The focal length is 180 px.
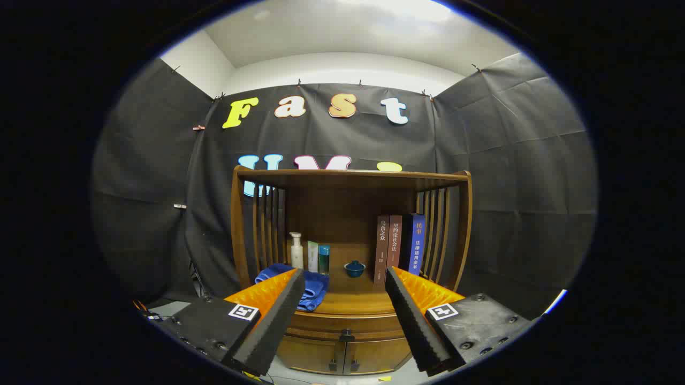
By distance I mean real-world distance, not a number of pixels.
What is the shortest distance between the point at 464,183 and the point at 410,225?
23.5 centimetres

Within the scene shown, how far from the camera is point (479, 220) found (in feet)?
2.421

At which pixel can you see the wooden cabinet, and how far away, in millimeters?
(350,224), 680 millimeters

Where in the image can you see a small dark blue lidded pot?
(354,268)

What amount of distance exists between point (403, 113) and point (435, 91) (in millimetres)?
534

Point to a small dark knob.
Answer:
(346, 336)

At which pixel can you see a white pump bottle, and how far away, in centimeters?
(296, 250), 56.4 centimeters

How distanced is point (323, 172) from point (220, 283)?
1.379 m

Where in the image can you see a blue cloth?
(313, 289)

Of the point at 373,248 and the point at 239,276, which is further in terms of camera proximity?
the point at 373,248

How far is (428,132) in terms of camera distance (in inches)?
41.97

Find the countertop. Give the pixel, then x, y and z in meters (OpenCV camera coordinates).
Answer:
[350, 297], at (0.011, 0.315, 0.423)

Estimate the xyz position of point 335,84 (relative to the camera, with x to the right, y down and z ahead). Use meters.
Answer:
(-0.084, -1.055, 1.100)

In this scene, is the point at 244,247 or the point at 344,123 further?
the point at 344,123

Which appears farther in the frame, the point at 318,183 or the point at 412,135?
the point at 412,135

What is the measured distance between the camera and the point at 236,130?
1032 mm

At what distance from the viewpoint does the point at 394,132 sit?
1060mm

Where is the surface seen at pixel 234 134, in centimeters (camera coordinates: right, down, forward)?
(-84.1, -56.2, 102.9)

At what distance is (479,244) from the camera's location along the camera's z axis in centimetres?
71.6

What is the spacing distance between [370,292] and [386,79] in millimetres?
1672

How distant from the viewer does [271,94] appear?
1076 mm

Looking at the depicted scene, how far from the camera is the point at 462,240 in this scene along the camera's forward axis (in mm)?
334

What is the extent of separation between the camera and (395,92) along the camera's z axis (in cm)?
109.6
